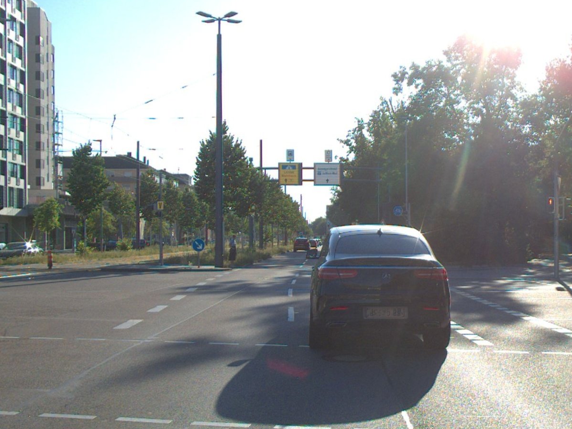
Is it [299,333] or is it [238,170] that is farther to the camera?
[238,170]

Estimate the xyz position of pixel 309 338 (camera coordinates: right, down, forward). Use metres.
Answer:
(0.36, 1.85, 12.06)

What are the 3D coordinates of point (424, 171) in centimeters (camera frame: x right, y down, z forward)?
(921, -270, 5083)

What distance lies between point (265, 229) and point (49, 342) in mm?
64892

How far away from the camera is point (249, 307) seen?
17.5 meters

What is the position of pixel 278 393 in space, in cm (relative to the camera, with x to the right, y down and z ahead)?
(-8, 173, 785)

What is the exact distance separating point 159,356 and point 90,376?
1479 millimetres

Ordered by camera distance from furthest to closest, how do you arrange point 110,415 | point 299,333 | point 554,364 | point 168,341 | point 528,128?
point 528,128, point 299,333, point 168,341, point 554,364, point 110,415

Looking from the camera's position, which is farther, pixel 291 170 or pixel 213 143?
pixel 291 170

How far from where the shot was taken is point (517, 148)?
2227 inches

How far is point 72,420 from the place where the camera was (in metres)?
6.76

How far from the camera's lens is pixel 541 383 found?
831cm

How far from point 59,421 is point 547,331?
29.1 ft

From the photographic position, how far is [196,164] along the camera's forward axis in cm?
4606

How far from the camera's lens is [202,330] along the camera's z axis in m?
13.2

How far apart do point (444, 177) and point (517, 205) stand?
782cm

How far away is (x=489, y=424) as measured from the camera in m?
6.57

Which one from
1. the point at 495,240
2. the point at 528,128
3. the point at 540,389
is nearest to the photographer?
the point at 540,389

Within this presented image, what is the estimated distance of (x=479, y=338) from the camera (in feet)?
39.6

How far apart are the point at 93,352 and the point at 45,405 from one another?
3361mm

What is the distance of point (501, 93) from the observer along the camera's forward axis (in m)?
59.3

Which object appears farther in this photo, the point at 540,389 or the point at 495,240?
the point at 495,240

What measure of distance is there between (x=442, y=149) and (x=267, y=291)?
40.5 m
